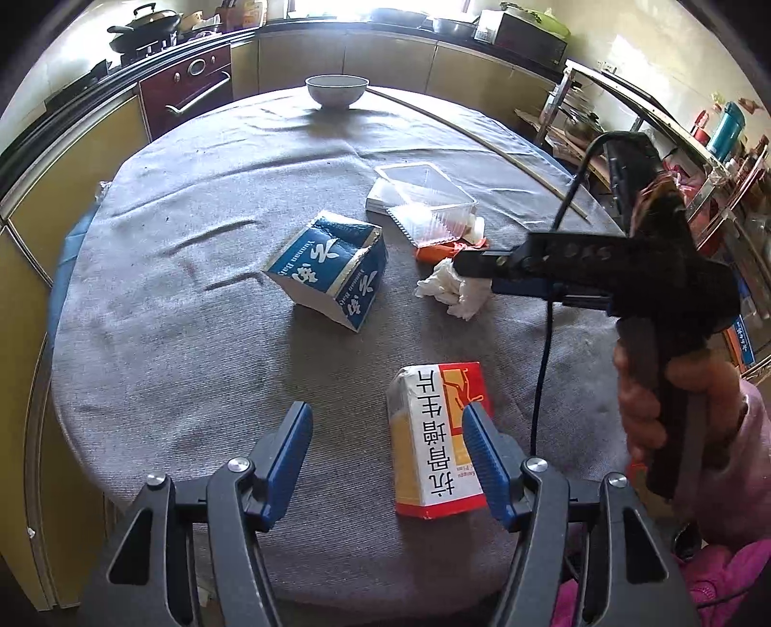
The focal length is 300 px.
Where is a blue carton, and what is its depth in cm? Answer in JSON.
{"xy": [330, 269], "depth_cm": 19.2}
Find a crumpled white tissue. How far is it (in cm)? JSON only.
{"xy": [450, 288], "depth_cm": 22.0}
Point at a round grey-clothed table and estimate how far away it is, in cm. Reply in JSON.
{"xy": [192, 299], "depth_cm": 20.7}
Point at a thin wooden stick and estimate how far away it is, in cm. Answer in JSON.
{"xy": [482, 140], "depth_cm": 43.6}
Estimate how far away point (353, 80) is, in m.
0.418
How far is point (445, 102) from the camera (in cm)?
54.5
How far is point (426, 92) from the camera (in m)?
1.132
